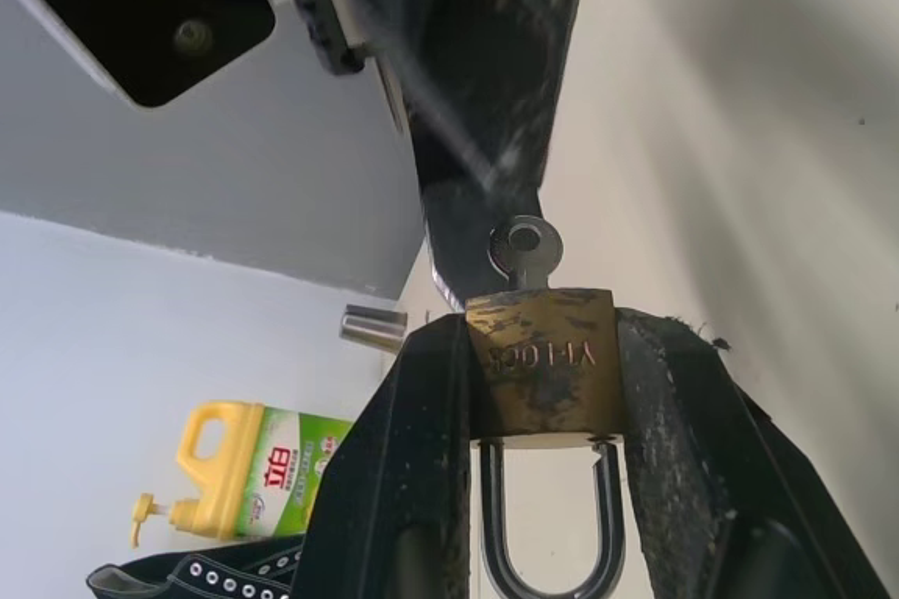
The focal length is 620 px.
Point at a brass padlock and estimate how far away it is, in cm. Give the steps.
Pixel: (543, 343)
Opposite edges: (483, 370), (619, 364)
Size in pixels = sqrt((619 - 483)**2 + (370 - 364)**2) = 136 px
Actual size ~ 2.0 cm
Depth = focal length * actual size / size in pixels = 620 * 2.0 / 136 = 9.1 cm
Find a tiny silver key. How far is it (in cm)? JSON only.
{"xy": [526, 244], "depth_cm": 10.6}
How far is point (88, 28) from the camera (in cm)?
11.8
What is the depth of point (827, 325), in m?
0.15
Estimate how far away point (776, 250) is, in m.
0.18
